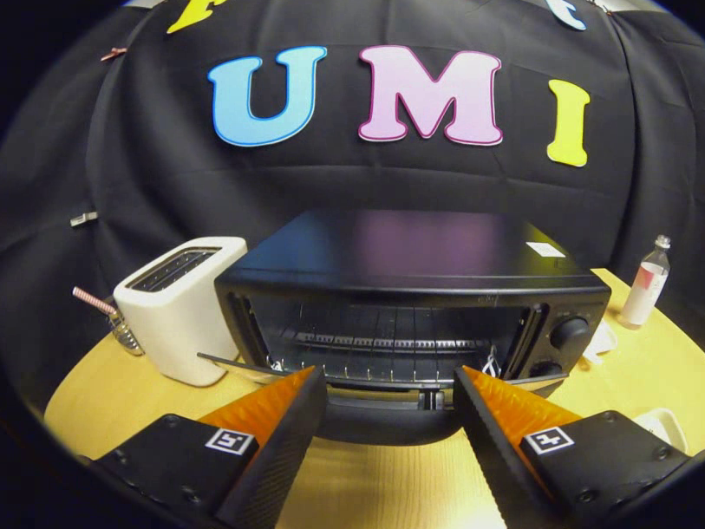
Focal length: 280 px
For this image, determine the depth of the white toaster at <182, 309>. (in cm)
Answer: 26.8 centimetres.
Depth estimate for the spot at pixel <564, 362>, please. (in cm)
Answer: 19.5 centimetres.
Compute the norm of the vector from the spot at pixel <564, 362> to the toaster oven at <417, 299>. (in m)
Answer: 0.173 metres.
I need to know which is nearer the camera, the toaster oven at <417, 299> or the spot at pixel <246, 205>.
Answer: The toaster oven at <417, 299>.
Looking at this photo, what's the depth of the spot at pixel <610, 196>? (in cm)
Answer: 61.6 centimetres.
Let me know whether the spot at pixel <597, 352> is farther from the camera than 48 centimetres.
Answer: Nope.
